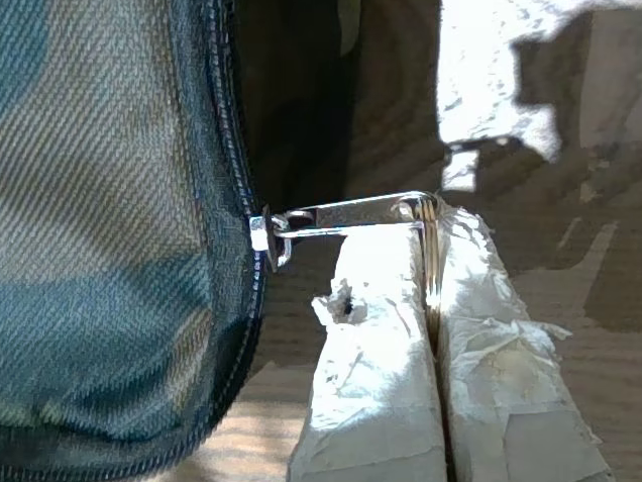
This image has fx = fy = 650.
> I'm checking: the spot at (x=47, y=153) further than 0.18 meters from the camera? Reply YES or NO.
NO
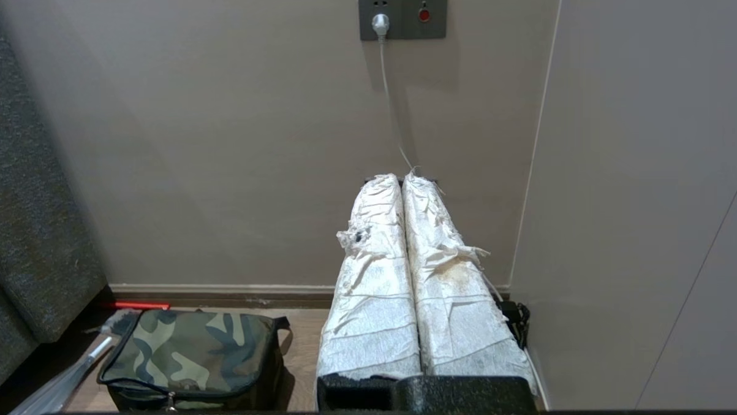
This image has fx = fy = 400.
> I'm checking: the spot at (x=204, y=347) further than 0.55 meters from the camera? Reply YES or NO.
YES
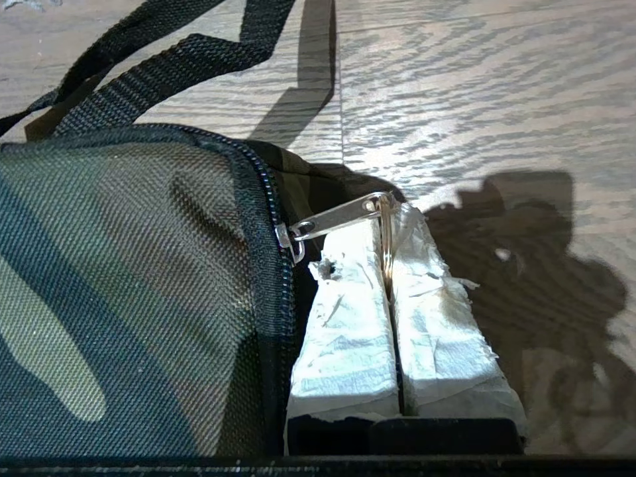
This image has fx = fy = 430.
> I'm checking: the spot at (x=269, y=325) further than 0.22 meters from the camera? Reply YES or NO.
NO
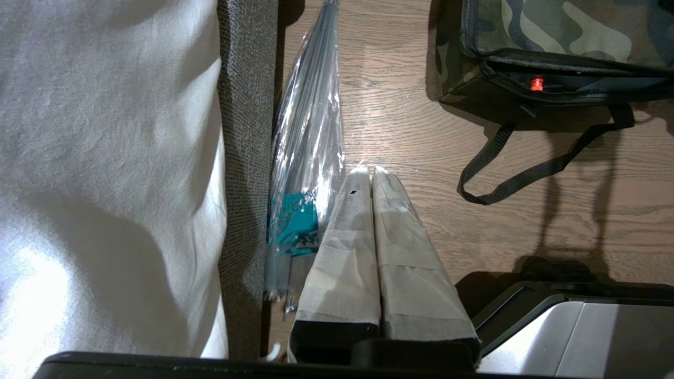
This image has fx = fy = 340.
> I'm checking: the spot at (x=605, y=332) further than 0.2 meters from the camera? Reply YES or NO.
YES
